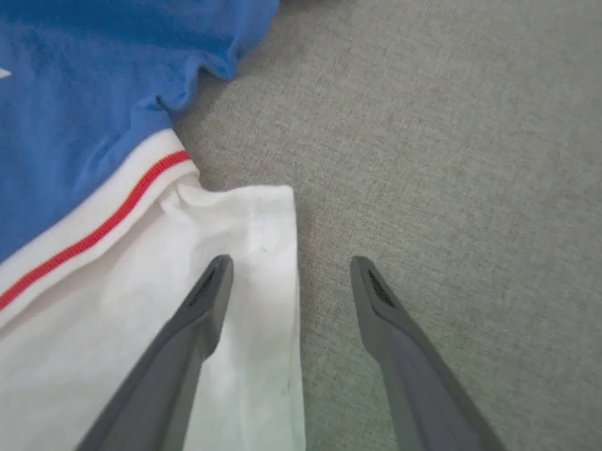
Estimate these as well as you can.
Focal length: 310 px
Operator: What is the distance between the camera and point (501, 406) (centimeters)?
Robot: Depth: 11.4 cm.
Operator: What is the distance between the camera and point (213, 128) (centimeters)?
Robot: Depth: 13.4 cm.
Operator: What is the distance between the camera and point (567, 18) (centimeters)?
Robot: Depth: 18.1 cm.
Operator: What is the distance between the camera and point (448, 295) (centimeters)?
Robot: Depth: 12.2 cm.
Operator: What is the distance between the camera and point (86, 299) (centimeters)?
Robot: Depth: 10.5 cm.
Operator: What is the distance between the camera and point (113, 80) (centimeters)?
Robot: Depth: 12.4 cm.
